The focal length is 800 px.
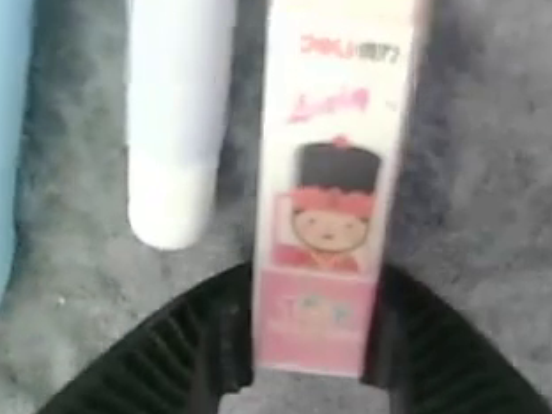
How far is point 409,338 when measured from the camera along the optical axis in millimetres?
106

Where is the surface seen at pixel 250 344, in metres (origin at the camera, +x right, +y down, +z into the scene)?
(-0.004, 0.019, 0.115)

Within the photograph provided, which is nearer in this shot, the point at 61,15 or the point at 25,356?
the point at 61,15

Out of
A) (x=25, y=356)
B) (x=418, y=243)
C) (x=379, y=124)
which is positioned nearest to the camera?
(x=379, y=124)

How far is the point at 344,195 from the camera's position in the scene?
0.317 feet

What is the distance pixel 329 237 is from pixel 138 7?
0.119 feet

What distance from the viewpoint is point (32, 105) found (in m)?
0.110

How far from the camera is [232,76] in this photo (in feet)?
0.339

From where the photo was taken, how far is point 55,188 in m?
0.116

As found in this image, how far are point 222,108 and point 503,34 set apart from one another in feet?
0.119

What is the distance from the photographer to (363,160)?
9.3 cm

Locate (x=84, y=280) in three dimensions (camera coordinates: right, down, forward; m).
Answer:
(-0.029, 0.011, 0.124)

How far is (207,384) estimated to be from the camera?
106 mm

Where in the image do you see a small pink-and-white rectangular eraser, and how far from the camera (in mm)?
(338, 96), 88 mm

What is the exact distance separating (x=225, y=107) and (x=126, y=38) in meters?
0.015

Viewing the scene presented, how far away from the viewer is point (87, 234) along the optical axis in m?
0.120

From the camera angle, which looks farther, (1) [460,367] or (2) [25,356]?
(2) [25,356]

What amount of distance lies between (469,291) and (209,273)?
0.127 feet
